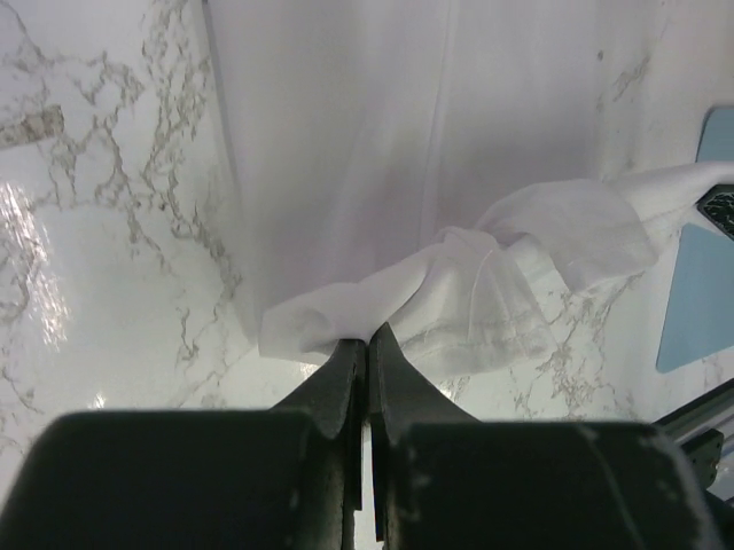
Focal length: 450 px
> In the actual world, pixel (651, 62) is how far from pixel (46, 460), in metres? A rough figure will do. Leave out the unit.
0.35
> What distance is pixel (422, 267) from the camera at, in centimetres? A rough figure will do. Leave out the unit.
15
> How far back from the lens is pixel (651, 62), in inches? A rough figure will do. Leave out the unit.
11
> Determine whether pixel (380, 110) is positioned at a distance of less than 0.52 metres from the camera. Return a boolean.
True
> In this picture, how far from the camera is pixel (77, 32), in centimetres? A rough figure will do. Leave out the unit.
15
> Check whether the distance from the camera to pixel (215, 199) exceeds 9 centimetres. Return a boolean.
True
